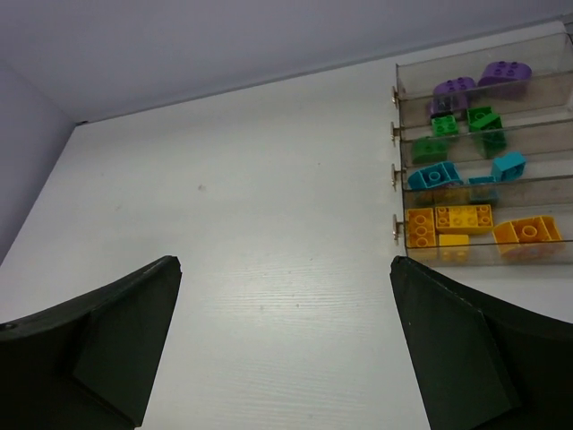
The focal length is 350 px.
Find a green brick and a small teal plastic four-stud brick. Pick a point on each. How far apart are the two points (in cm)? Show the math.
Green brick: at (428, 151), depth: about 48.0 cm
Small teal plastic four-stud brick: at (508, 167), depth: about 43.0 cm
Difference in the image plane: about 8.4 cm
Depth difference = 48.0 - 43.0 = 5.0 cm
Total distance = sqrt(difference in the image plane^2 + depth difference^2) = sqrt(8.4^2 + 5.0^2) = 9.8 cm
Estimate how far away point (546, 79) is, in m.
0.451
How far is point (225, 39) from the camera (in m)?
0.714
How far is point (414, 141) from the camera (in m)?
0.467
